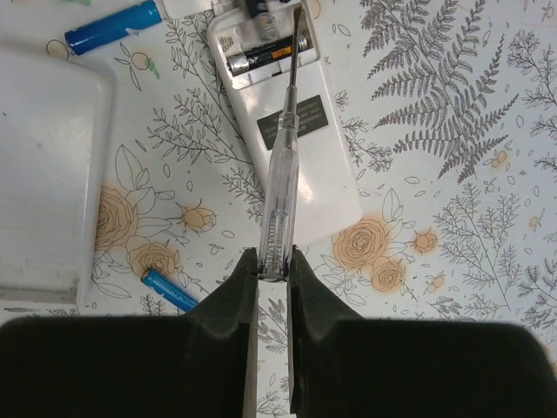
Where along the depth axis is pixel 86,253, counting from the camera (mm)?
183 millimetres.
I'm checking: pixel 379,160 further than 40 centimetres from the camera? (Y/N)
N.
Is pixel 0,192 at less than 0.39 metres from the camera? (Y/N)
Y.
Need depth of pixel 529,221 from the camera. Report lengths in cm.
28.6 centimetres.
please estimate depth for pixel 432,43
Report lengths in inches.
8.1 inches.
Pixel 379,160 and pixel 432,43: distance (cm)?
7.6 centimetres.
